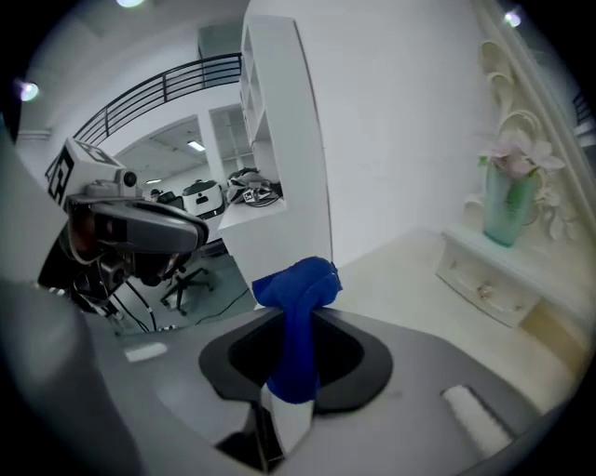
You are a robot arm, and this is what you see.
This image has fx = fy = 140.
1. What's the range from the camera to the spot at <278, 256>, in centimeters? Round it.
Around 81 cm.
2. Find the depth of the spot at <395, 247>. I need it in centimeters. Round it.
About 29 cm from the camera.
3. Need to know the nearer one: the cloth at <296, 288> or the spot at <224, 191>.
Closer: the cloth at <296, 288>
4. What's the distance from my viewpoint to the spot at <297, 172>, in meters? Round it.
0.65 m or so.
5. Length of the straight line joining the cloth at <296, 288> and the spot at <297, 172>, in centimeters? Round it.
66 cm
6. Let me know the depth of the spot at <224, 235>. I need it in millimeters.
660 mm, roughly.
